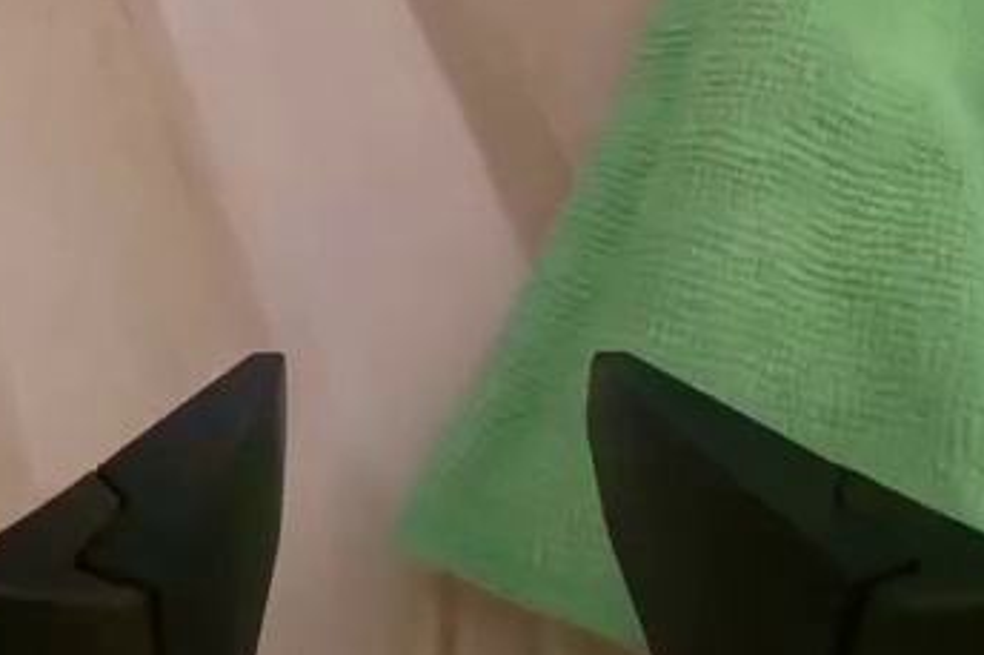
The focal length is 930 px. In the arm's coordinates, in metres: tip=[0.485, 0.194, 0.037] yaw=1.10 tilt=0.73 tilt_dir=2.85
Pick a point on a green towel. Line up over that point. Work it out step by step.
Green towel: pixel (922, 224)
Going straight down, the gripper lands at: (473, 433)
Error right in the picture ≈ 0.069 m
Error up in the picture ≈ 0.028 m
Picture right, in the arm's axes = (cos(yaw), sin(yaw)) = (cos(1.10), sin(1.10)) = (0.454, 0.891)
Picture up, in the arm's axes = (-sin(yaw), cos(yaw)) = (-0.891, 0.454)
Move = error right × picture right + error up × picture up = 0.069 × (0.454, 0.891) + 0.028 × (-0.891, 0.454) = (0.006, 0.074) m
Goal = tip + move = (0.485, 0.194) + (0.006, 0.074) = (0.491, 0.268) m
Length of the move = √(0.006² + 0.074²) = 0.074 m
Lined up already (within 0.02 m)? 0.074 ≥ 0.02, so no
